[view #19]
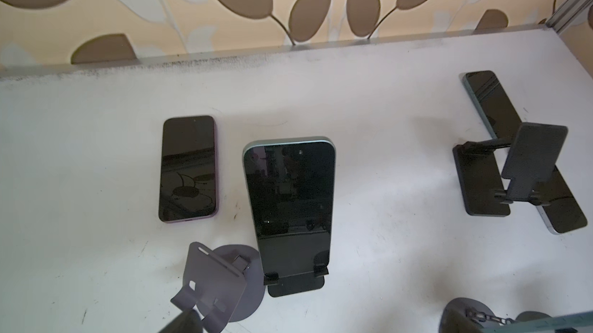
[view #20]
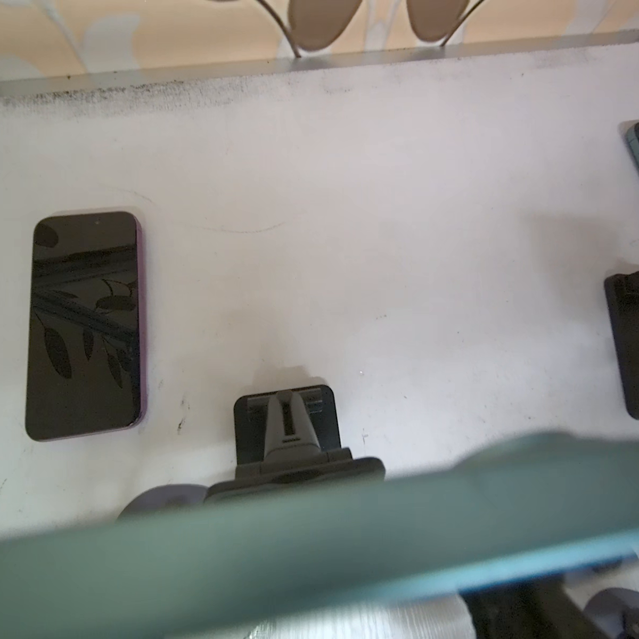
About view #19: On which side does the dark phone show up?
Left.
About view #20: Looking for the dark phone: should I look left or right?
Left.
